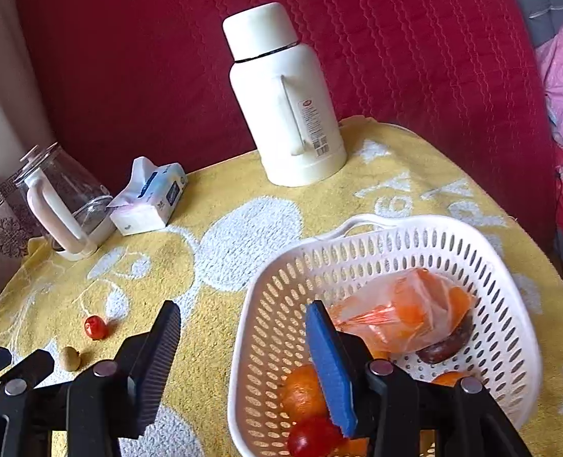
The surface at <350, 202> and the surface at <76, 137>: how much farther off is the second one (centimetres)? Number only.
59
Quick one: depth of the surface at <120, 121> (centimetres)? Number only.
92
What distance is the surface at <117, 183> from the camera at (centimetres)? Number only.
103
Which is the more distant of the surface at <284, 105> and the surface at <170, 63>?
surface at <170, 63>
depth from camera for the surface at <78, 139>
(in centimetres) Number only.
96
